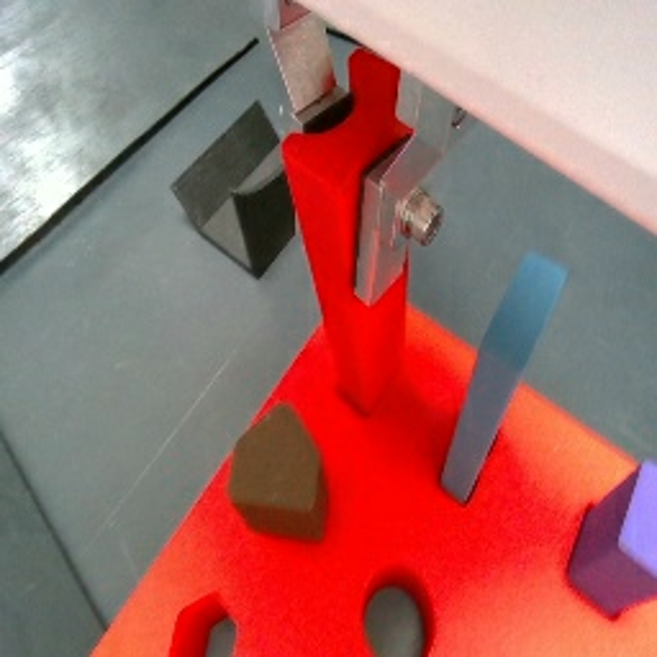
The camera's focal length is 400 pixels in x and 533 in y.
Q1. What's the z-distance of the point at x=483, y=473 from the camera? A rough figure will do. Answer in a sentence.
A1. Seen from the camera, the point at x=483, y=473 lies at a depth of 9 inches.

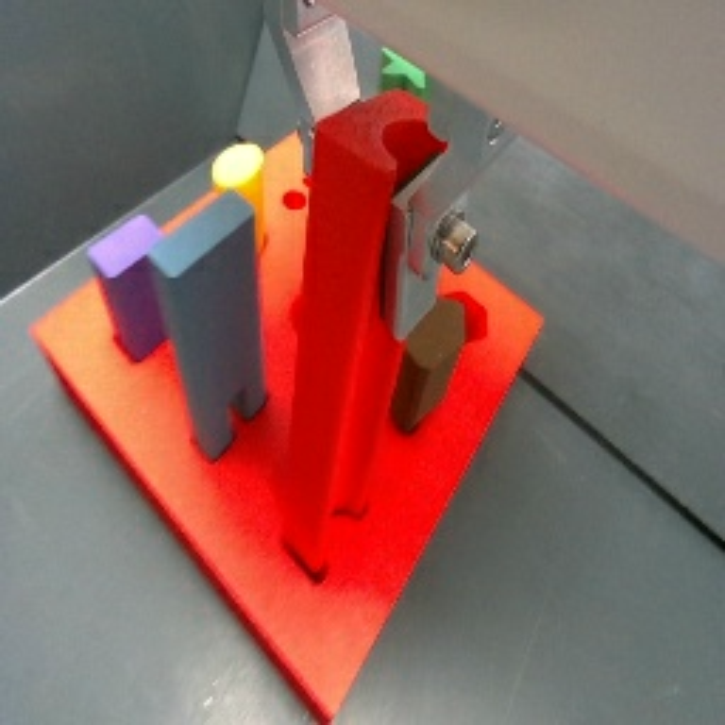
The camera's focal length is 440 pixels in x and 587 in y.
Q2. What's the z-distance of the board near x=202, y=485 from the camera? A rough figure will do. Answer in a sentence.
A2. Seen from the camera, the board near x=202, y=485 lies at a depth of 9 inches.

